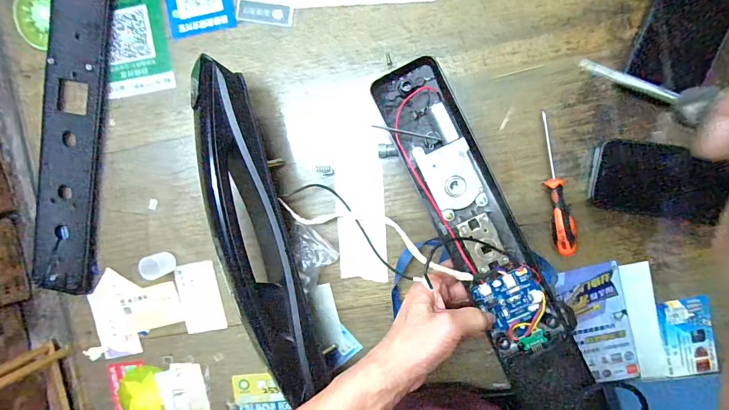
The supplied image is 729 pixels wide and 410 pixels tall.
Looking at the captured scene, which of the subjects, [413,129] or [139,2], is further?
[139,2]

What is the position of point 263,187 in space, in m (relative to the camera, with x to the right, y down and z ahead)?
(-0.106, -0.019, 0.367)

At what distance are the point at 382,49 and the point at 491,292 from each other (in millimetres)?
293

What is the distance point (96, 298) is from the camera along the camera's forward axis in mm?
461

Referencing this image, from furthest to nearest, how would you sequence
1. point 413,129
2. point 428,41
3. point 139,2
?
1. point 139,2
2. point 428,41
3. point 413,129

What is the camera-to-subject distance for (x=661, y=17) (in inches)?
14.55

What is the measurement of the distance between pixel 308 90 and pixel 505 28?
0.233 meters

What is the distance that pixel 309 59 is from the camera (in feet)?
1.359

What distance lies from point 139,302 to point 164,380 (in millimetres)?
108

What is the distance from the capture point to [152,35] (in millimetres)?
441

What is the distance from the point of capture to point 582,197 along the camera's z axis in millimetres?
392

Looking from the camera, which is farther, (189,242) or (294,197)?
(189,242)

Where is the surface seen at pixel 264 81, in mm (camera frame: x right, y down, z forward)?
(-119, -148, 417)

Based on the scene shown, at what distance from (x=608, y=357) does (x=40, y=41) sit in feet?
2.665

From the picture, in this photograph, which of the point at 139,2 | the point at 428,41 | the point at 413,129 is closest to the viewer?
the point at 413,129

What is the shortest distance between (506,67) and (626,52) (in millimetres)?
127

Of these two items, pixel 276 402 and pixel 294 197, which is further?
pixel 276 402

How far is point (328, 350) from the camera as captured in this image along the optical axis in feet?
1.367

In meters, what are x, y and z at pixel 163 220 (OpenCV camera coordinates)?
(-0.260, 0.019, 0.451)

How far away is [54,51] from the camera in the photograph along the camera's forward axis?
0.448 meters

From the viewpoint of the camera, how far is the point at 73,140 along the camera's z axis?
45.9 centimetres

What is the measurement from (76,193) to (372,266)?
40.5 cm

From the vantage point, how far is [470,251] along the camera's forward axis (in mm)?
344
